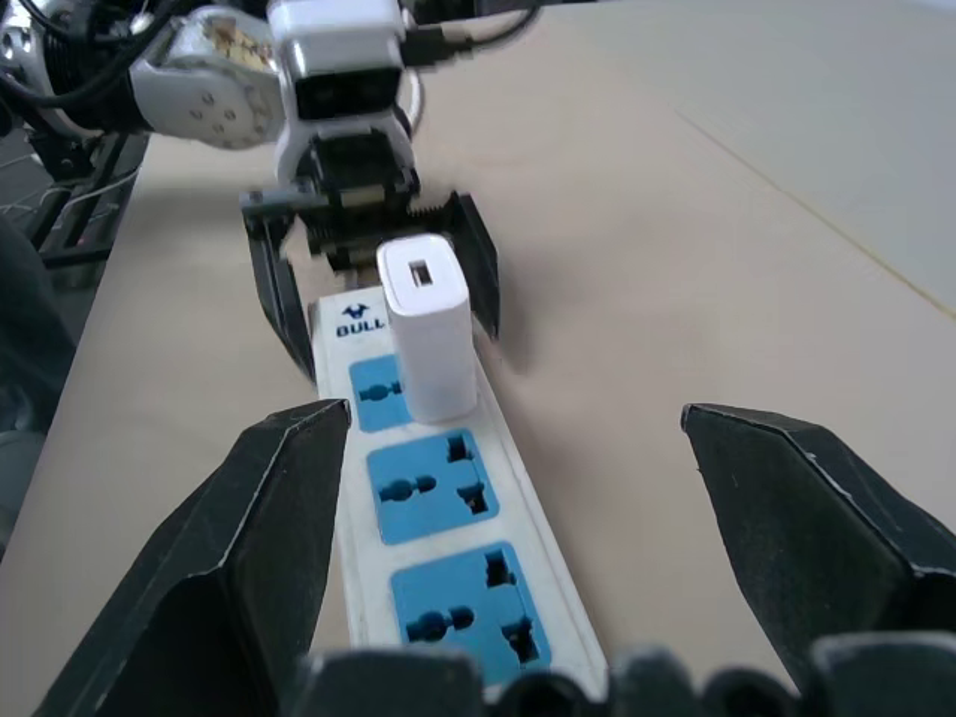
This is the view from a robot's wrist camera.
<question>What would a ruler say the charger is, lengthwise in metres? Number only.</question>
<answer>0.060</answer>
<question>Can you estimate how wide the charger actually is in metres? Number only.</question>
<answer>0.023</answer>
<question>What's the z-distance of the charger from the camera in metres? Number only.</question>
<answer>0.178</answer>
